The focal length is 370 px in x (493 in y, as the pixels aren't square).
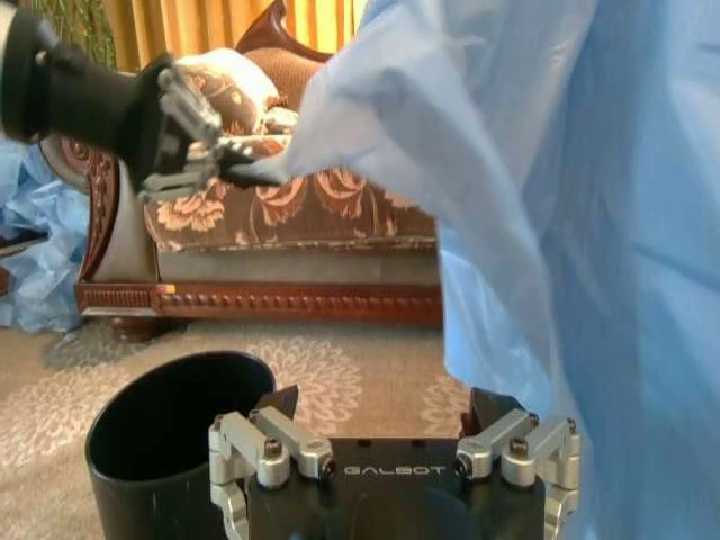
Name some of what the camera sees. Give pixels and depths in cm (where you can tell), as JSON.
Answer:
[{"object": "garbage bag", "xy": [529, 213]}, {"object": "trash bin", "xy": [169, 432], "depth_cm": 54.6}]

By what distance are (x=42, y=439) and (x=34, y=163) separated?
36.55 inches

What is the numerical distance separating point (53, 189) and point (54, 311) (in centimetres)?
37.8

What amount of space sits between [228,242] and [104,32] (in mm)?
2225

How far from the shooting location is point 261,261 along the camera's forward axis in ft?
3.433

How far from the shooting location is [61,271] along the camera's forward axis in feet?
3.926

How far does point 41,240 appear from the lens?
4.313ft

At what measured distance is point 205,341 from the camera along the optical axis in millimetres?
1160

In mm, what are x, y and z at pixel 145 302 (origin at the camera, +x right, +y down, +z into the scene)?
(-653, 55, 1087)

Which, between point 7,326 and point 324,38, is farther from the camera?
point 324,38

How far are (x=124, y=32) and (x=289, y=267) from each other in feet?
7.762

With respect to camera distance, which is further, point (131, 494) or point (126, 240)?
point (126, 240)

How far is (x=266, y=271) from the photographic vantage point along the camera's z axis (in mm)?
1058

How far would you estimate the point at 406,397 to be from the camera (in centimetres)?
91.4

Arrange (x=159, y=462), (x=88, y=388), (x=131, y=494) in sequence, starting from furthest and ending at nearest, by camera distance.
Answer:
1. (x=88, y=388)
2. (x=159, y=462)
3. (x=131, y=494)

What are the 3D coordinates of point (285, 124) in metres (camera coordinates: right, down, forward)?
(-0.307, -0.447, 1.421)

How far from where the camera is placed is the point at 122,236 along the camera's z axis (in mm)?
1055

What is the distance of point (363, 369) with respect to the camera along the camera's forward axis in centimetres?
101.9
